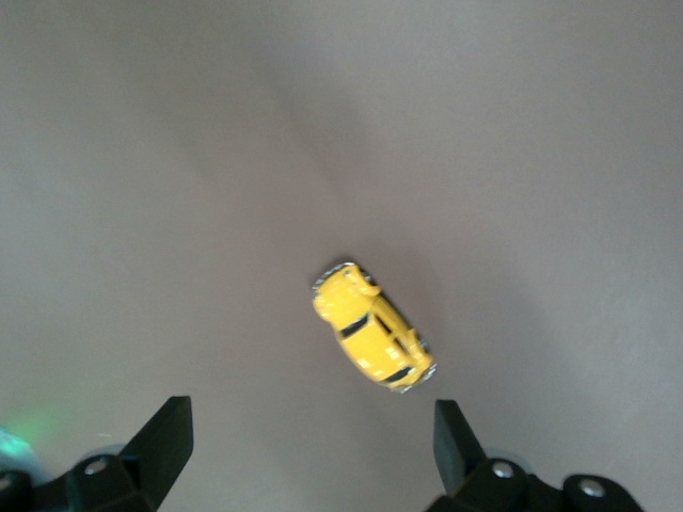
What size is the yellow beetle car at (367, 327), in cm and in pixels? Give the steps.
Physical size: about 11.1 cm
Edge pixels: (324, 273), (415, 385)
Size in the image = sqrt((415 - 324)^2 + (385 - 273)^2) = 144 px
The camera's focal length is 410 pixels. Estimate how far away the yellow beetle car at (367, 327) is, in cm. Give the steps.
Depth = focal length * physical size / size in the image = 410 * 11.1 / 144 = 31.6 cm
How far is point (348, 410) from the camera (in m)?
0.359
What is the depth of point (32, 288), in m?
0.403
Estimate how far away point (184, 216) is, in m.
0.339
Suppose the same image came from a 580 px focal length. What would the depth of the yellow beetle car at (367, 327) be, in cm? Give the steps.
Depth = focal length * physical size / size in the image = 580 * 11.1 / 144 = 44.7 cm
